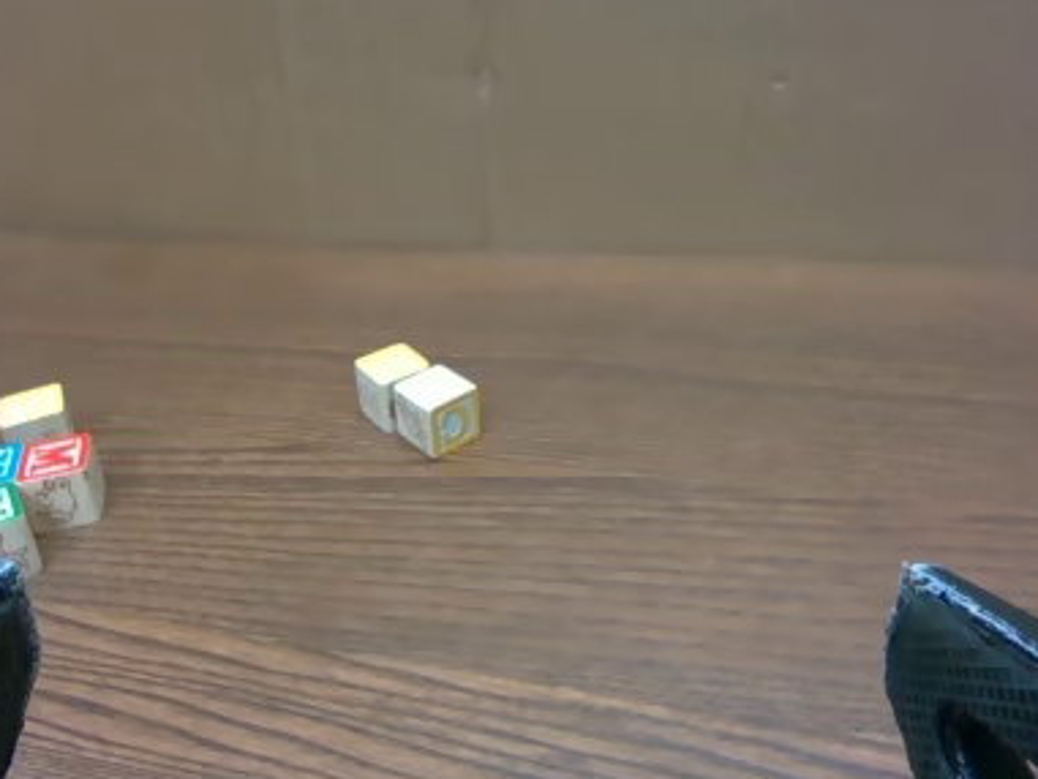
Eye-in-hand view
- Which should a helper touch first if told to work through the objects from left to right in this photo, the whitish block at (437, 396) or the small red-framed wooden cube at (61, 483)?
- the small red-framed wooden cube
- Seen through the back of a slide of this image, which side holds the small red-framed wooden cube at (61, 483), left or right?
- right
